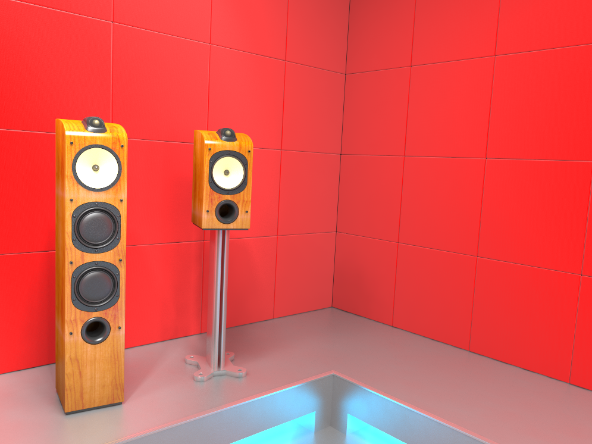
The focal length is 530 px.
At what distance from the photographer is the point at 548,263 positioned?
2425mm

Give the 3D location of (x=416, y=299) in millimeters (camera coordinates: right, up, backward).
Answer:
(683, -439, -2977)

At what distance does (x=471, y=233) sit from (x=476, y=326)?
1.58 ft

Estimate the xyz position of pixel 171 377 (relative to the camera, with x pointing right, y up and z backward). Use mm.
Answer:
(-530, -657, -2239)

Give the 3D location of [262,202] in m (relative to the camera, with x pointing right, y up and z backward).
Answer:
(-0.19, 0.11, -2.99)

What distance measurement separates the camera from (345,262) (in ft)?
11.1

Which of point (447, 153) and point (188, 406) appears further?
point (447, 153)

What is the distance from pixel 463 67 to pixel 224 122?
127cm

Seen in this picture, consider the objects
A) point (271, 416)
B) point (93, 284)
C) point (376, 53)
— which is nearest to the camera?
point (93, 284)

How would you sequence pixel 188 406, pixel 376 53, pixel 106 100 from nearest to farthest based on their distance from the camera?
1. pixel 188 406
2. pixel 106 100
3. pixel 376 53

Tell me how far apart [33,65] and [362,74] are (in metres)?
1.84

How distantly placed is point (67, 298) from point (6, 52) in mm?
1014

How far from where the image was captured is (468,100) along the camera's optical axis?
8.85 feet

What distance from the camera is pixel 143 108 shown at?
2.46m

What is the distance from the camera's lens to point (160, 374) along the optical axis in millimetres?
2263

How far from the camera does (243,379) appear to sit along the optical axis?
2.25 m

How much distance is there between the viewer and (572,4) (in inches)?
91.1

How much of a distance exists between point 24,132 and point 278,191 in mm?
1373

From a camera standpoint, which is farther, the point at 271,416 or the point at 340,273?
the point at 340,273

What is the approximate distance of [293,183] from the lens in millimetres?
3131

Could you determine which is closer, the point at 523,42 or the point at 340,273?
the point at 523,42

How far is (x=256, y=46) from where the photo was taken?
285cm

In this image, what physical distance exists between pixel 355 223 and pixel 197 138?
1369 millimetres
